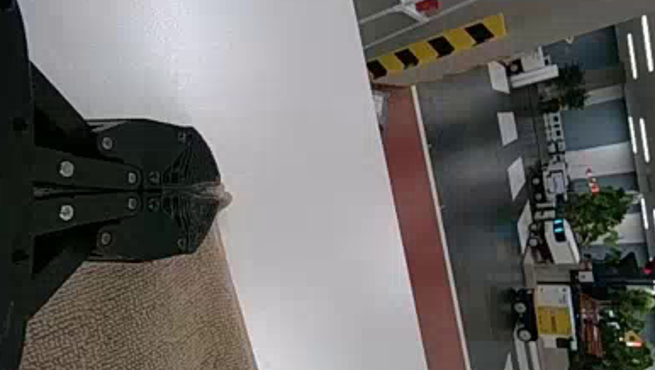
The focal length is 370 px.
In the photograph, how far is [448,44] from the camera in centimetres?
182.1

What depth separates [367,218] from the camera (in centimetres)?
39.6

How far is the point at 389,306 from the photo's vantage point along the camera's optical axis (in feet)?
1.336

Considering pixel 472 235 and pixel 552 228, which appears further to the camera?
pixel 552 228

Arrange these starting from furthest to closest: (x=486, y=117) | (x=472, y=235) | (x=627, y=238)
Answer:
(x=627, y=238) > (x=486, y=117) > (x=472, y=235)

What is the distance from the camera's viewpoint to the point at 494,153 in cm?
526.3

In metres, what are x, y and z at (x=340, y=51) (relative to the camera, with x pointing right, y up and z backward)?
(0.014, 0.144, -0.398)

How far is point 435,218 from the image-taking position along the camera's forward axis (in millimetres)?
2939

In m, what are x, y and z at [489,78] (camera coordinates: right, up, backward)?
(2.630, 1.720, -5.858)

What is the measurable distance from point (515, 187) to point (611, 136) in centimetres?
909.6

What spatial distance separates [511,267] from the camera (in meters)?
5.182

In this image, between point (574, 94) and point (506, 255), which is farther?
point (574, 94)

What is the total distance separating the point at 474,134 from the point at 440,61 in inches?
101.87

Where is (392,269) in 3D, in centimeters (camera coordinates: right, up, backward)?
(7.6, -9.8, -42.3)

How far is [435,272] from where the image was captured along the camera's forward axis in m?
2.786

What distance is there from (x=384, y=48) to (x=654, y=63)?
8936 mm

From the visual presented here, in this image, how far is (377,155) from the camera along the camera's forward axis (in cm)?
42.9

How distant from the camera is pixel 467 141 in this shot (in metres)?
4.112

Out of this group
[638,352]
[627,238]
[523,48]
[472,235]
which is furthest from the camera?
[627,238]

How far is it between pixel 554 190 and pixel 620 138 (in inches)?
260.80

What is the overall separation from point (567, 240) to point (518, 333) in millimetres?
2392

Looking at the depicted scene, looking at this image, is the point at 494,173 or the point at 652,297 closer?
the point at 494,173

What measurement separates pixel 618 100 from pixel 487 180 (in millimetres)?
11092
